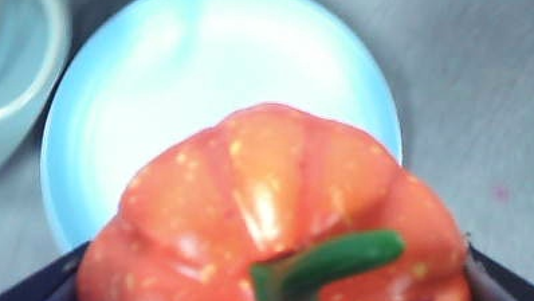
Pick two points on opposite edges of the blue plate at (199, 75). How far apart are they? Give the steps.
Real span ≈ 18.9 cm
Edges: (43, 137), (367, 49)
Apparent span = √((367 − 43)² + (137 − 49)²) = 336 px
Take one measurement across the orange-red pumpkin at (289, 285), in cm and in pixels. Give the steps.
Real span ≈ 7.3 cm
Edges: (78, 285), (467, 285)
Apparent span = 467 − 78 = 389 px
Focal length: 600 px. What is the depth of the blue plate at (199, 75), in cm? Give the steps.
Distance = focal length × real span / apparent span = 600 × 18.9 / 336 = 33.8 cm
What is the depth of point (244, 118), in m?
0.114
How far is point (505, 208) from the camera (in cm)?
36.8
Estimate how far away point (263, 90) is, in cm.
36.5
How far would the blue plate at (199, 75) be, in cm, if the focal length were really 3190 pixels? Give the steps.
Distance = focal length × real span / apparent span = 3190 × 18.9 / 336 = 179.4 cm
